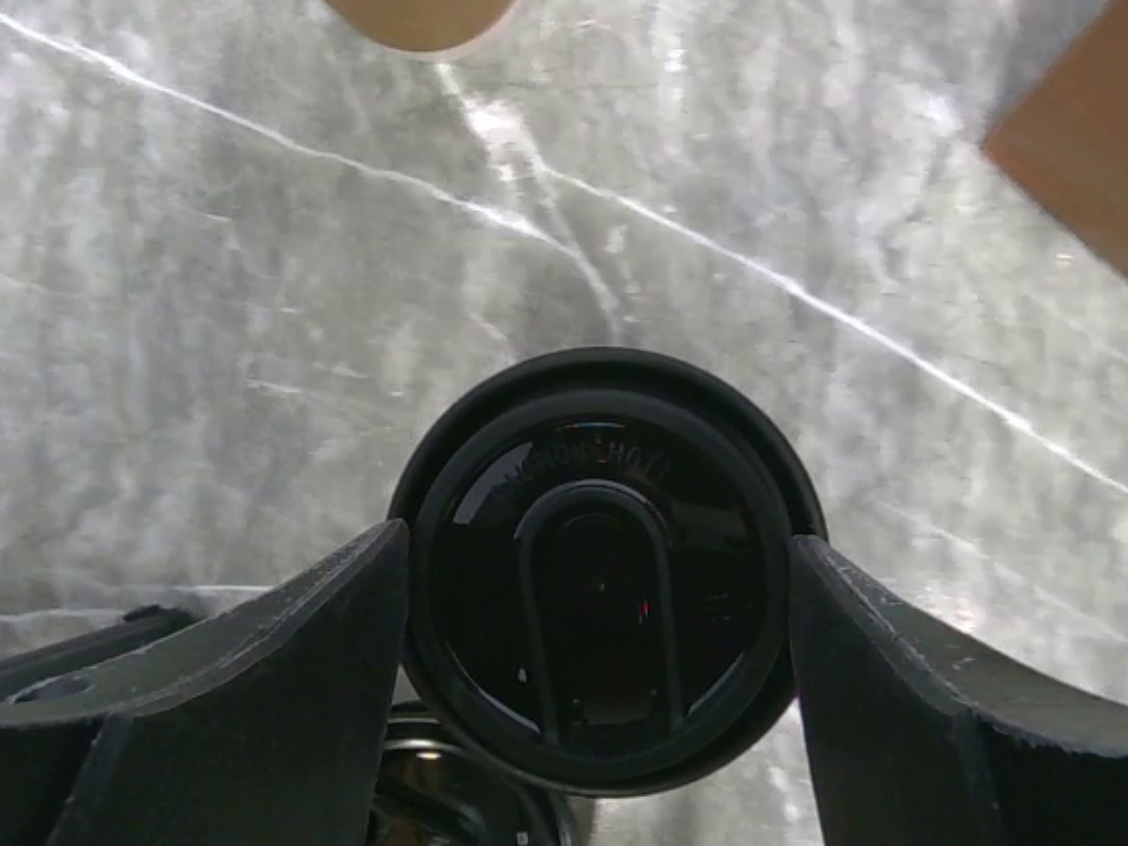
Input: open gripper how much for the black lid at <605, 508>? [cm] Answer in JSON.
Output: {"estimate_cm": 6.9}
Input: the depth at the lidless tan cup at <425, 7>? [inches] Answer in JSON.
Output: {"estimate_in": 8.5}
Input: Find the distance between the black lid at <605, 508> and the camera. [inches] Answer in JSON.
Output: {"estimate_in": 5.7}
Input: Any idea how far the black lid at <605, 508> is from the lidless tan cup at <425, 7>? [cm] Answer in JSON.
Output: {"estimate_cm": 15.6}
